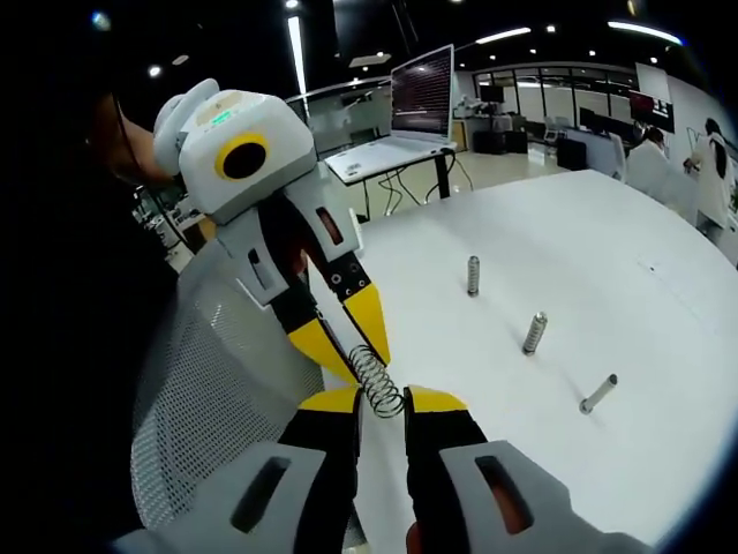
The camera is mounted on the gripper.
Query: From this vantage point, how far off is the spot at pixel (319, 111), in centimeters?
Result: 474.9 cm
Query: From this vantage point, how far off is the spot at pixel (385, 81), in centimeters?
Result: 453.0 cm
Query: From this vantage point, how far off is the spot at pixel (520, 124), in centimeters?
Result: 364.0 cm
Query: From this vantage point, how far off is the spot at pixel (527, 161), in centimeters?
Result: 342.9 cm
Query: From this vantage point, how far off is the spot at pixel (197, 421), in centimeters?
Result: 13.8 cm
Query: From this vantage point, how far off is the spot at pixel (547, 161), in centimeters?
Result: 338.1 cm
